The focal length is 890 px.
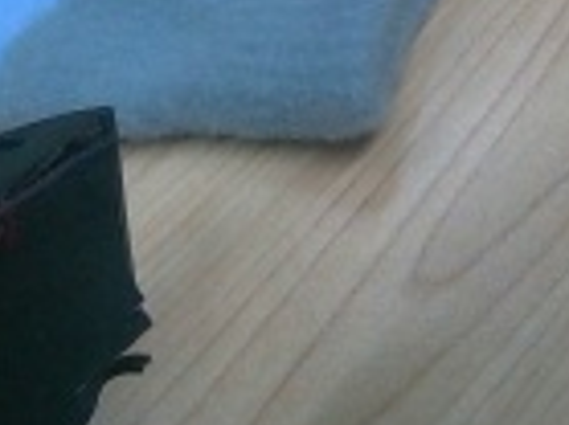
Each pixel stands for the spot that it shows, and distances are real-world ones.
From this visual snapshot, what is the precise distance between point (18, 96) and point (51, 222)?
0.250ft

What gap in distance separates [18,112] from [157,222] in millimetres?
30

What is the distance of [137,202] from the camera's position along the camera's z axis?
0.484 ft

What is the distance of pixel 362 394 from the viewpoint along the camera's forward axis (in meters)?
0.12

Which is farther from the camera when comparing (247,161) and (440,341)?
(247,161)

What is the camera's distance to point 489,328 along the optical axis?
123mm

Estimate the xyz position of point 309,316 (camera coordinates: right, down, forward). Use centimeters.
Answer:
(0.4, 1.5, 13.0)

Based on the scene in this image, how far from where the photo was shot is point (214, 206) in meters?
0.14

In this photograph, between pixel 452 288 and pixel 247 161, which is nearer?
pixel 452 288

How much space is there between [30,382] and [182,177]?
6.9cm

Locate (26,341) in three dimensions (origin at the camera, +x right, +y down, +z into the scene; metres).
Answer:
(-0.021, 0.010, 0.081)

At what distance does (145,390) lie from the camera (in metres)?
0.13

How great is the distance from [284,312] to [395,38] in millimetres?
49

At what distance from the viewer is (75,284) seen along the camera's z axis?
8.8 centimetres

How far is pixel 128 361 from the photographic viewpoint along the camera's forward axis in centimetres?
13.1

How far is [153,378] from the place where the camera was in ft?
0.43

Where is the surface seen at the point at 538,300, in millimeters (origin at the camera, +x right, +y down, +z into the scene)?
(36, 13, 123)

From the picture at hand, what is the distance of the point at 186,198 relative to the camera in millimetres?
146

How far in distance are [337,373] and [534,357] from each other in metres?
0.03

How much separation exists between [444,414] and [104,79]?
7.7 centimetres
